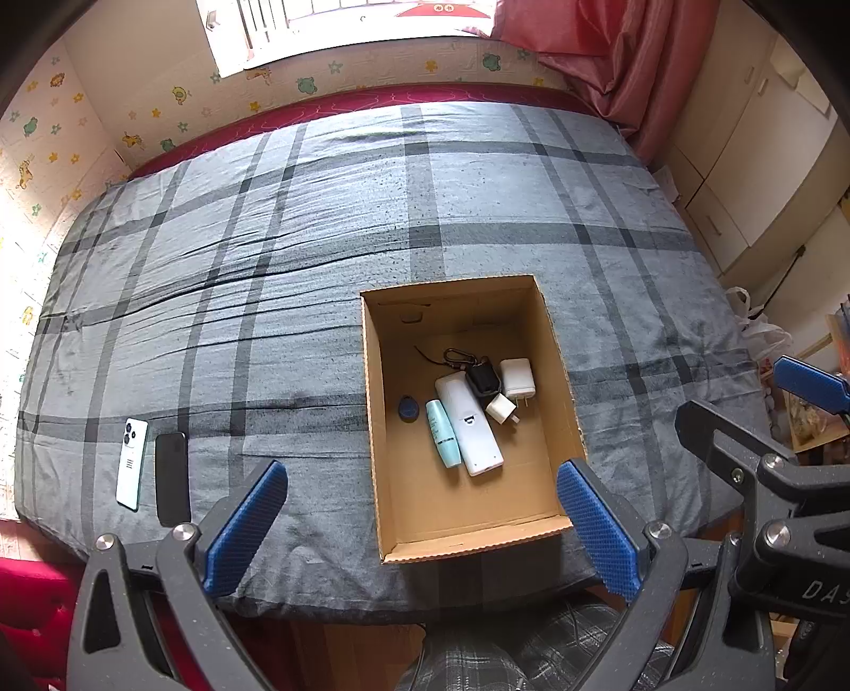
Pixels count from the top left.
Query: Tell me the distance between the open cardboard box located at (552, 339) and the black phone located at (173, 478). Measure in cm.
Result: Around 58.9 centimeters.
Query: Any idea how wide the white remote control is (cm)?
Result: Best guess: 4.4 centimeters.
Query: Please determine how far apart the bigger white charger located at (517, 376) and the carabiner located at (455, 364) are. Measure in cm.
Result: 8.9 centimeters or so.
Query: How far into the scene is the black phone, counting from the camera (cm)?
Result: About 39.5 centimeters.
Query: Estimate depth: the light blue tube. Measure in cm.
Result: Looks like 39.7 centimeters.
Query: Hey, which is nearer the camera, the bigger white charger located at (517, 376) or the bed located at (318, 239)?
Result: Looks like the bigger white charger.
Query: How far is the smaller white charger located at (501, 409) located from the white remote control located at (470, 428) (cm)?
Result: The distance is about 4.6 centimeters.
